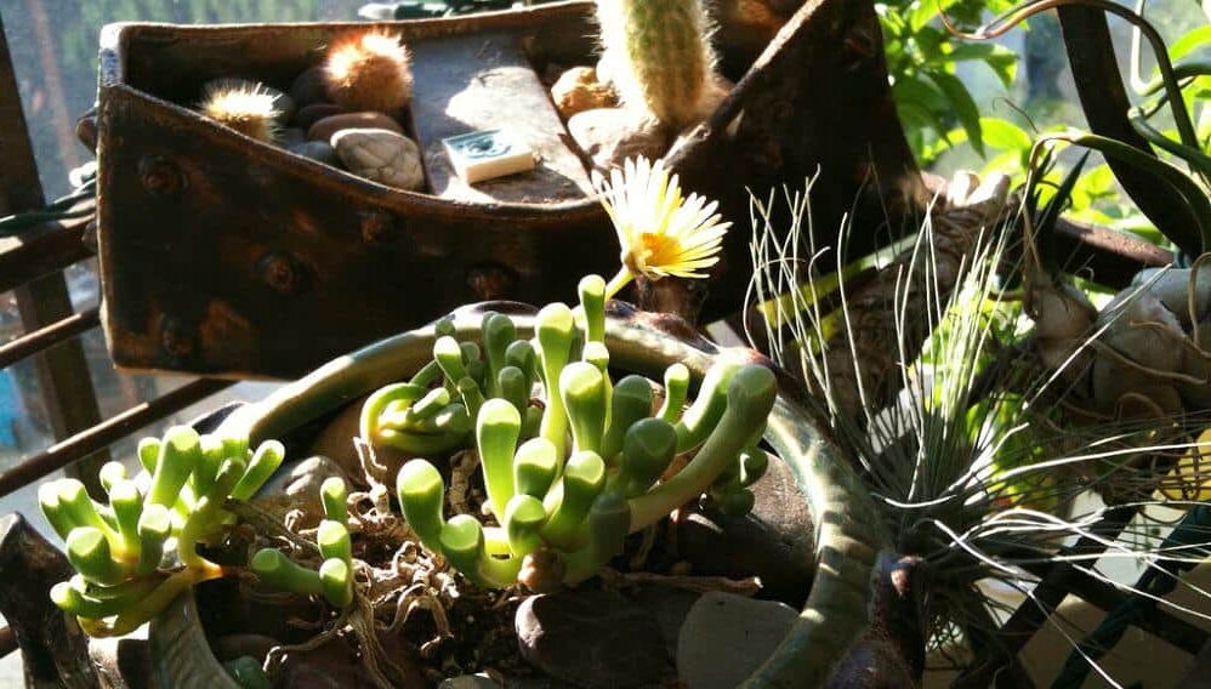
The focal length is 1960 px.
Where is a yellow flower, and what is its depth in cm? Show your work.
Location: (659, 223)
Edges: (610, 174), (705, 275)
Size in pixels = √((705 − 610)² + (275 − 174)²) = 139 px
Physical size ≈ 3.6 cm
Depth = focal length × physical size / size in pixels = 1960 × 3.6 / 139 = 50.8 cm
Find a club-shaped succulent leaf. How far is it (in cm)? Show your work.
Location: (498, 450)
Edges: (498, 399), (499, 514)
Size in pixels = √((499 − 498)² + (514 − 399)²) = 115 px
Physical size ≈ 2.4 cm
Depth = focal length × physical size / size in pixels = 1960 × 2.4 / 115 = 40.9 cm
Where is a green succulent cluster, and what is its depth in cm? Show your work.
Location: (566, 443)
Edges: (365, 439), (762, 432)
Size in pixels = √((762 − 365)² + (439 − 432)²) = 397 px
Physical size ≈ 8.4 cm
Depth = focal length × physical size / size in pixels = 1960 × 8.4 / 397 = 41.5 cm
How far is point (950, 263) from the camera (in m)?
0.675
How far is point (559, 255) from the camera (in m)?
0.652
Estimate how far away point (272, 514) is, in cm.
44.6
